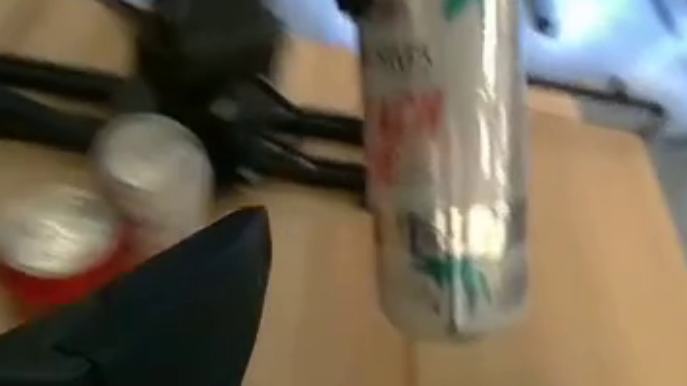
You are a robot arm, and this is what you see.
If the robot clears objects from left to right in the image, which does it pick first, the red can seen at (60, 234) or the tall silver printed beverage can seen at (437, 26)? The red can.
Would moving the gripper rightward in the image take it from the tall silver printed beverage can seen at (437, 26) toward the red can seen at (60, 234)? No.
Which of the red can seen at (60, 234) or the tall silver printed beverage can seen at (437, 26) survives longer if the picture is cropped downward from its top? The red can.
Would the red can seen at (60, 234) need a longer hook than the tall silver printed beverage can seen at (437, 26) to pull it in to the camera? Yes.
